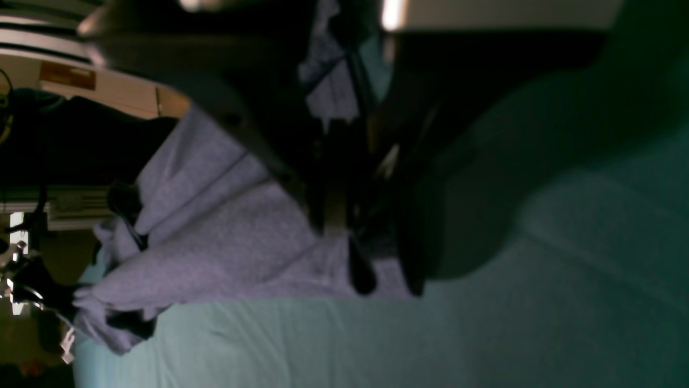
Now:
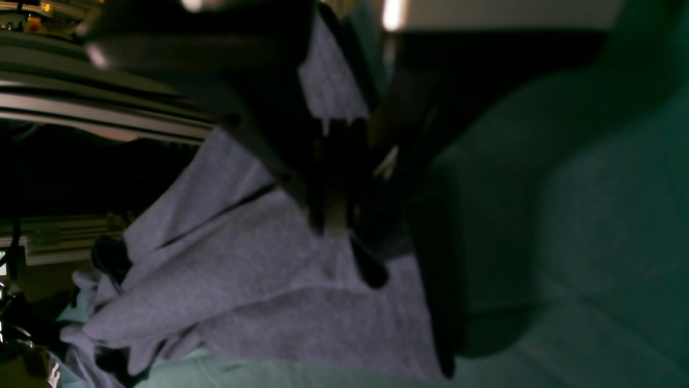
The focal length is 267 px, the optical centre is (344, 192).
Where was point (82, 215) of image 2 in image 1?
[105, 185]
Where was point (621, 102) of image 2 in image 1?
out of view
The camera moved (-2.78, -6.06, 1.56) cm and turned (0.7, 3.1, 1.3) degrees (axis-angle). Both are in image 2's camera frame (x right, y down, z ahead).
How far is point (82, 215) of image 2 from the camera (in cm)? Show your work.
Match in image 1: (105, 185)
Lens distortion: too large to triangulate
Estimated depth ≈ 84.6 cm
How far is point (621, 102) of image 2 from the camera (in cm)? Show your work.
Match in image 1: out of view, so can't triangulate
Estimated depth ≈ 10.1 cm
